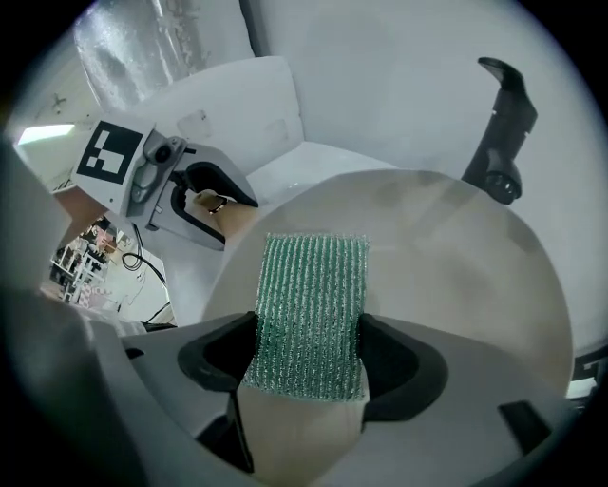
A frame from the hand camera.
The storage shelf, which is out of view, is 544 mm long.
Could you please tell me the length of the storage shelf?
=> The storage shelf is 544 mm long.
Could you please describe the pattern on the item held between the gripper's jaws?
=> Ridged stripes with a sparkly texture
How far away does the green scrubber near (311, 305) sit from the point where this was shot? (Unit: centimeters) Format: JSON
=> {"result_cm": 8.3}
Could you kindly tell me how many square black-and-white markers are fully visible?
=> There is one square black-and-white marker.
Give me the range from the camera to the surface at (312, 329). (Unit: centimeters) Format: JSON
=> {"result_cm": 7.8}
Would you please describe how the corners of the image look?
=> Dark, with fisheye-style vignetting
